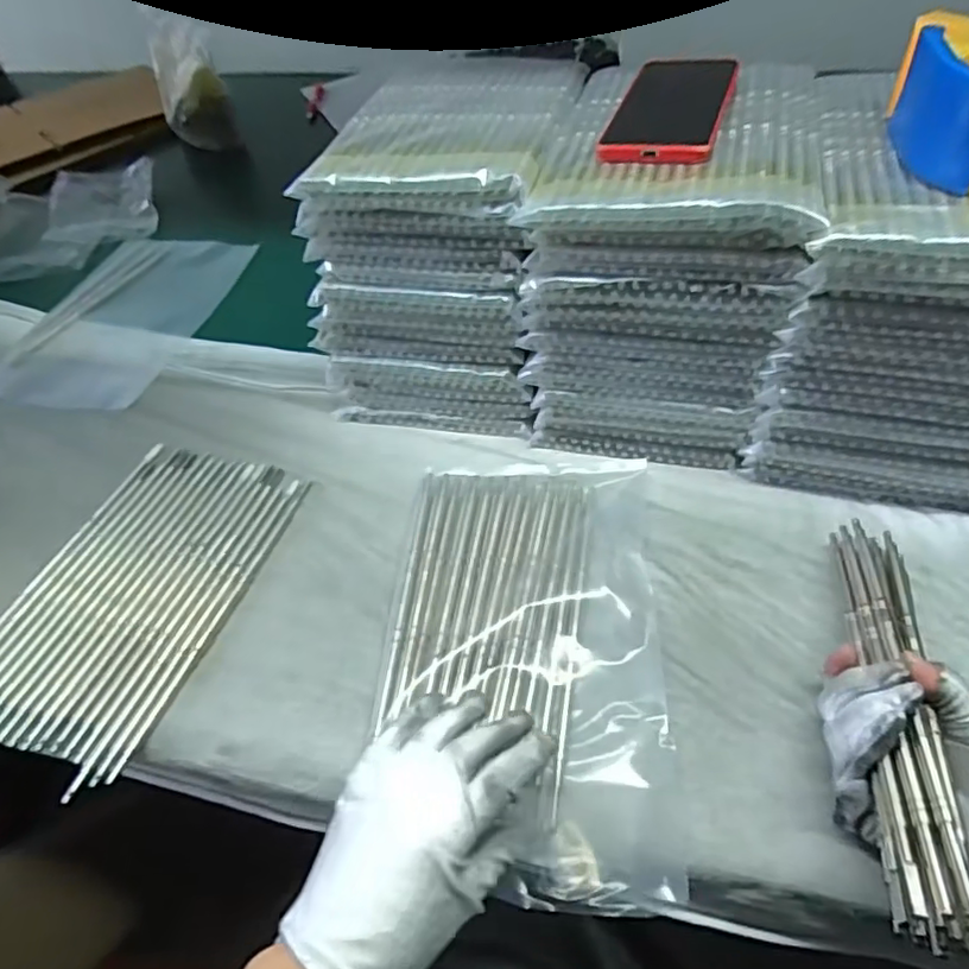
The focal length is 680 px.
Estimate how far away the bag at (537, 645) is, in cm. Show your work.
Endpoints: (503, 475), (543, 909)
True size ≈ 29.5 cm
Apparent size = sqrt((543 - 503)^2 + (909 - 475)^2) = 436 px
Distance from the camera = focal length * true size / apparent size = 680 * 29.5 / 436 = 46.0 cm
